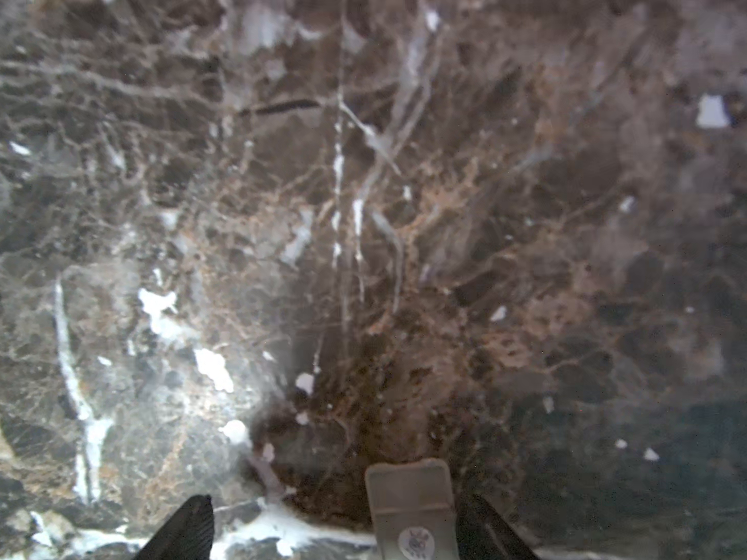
What's the sideways correction so the jaws line up with the small beige cover seen at <410, 491> (inches)?
Answer: 1.0 inches to the right
What advance is still needed to bring the fingertips level with the small beige cover seen at <410, 491> (inches)?
Answer: 0.3 inches
